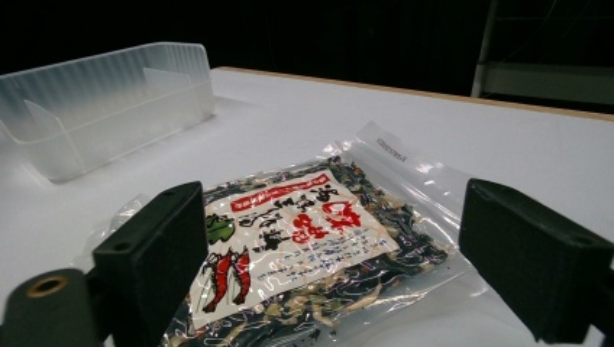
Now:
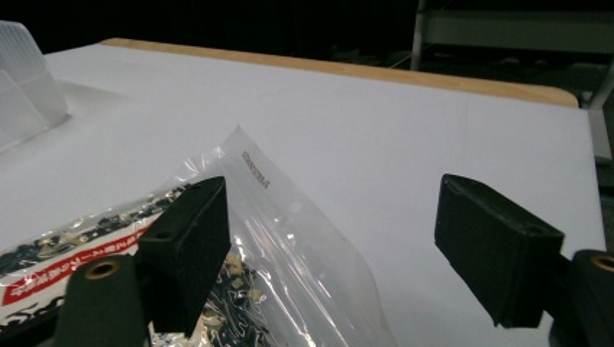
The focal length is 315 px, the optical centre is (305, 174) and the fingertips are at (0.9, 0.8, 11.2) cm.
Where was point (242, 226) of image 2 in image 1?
[390, 182]
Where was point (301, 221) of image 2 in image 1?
[445, 182]
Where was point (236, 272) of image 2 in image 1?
[398, 205]
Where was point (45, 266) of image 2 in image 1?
[252, 194]
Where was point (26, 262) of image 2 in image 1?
[236, 191]
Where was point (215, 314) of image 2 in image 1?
[390, 225]
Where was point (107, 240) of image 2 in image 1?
[291, 183]
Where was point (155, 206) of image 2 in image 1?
[317, 167]
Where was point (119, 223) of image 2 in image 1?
[291, 175]
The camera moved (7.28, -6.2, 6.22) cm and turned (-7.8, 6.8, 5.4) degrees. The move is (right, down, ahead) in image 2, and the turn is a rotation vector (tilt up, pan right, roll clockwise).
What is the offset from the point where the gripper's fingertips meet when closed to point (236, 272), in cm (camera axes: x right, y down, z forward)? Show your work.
In image 1: (398, 205)
Lens distortion: small
With the camera's turn undone = (398, 205) rotated by (7.8, -6.8, -5.4) degrees = (359, 155)
Shift in x = 359 - 236 = 123 px
Pixels from centre = 359 - 305 = 54 px
Depth = (focal length * move right - pixels from centre * move ahead) / shift = (315 * 7.28 - 54 * 6.22) / 123 = (2293.2 - 335.88) / 123 = 1957.32 / 123 = 15.9 cm
Right of the camera = (x - centre x) * depth / focal length = (236 - 305) * 15.9 / 315 = -3.5 cm
Down from the camera = (y - centre y) * depth / focal length = (272 - 174) * 15.9 / 315 = 4.9 cm
Offset = (right, down, depth) - fingertips = (-3.5, 4.9, 15.9) - (0.9, 0.8, 11.2) = (-4.4, 4.1, 4.7) cm
Is that point where the fingertips would close? no
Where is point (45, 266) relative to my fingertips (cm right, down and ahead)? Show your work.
In image 1: (252, 194)
Lens distortion: small
With the camera's turn undone = (252, 194) rotated by (7.8, -6.8, -5.4) degrees = (213, 158)
Shift in x = 213 - 45 = 168 px
Pixels from centre = 213 - 305 = -92 px
Depth = (focal length * move right - pixels from centre * move ahead) / shift = (315 * 7.28 - (-92) * 6.22) / 168 = (2293.2 - (-572.24)) / 168 = 2865.44 / 168 = 17.1 cm
Right of the camera ≈ -14.3 cm
Down from the camera ≈ 5.0 cm
Offset = (right, down, depth) - fingertips = (-14.3, 5.0, 17.1) - (0.9, 0.8, 11.2) = (-15.2, 4.2, 5.9) cm
Is that point where the fingertips would close? no
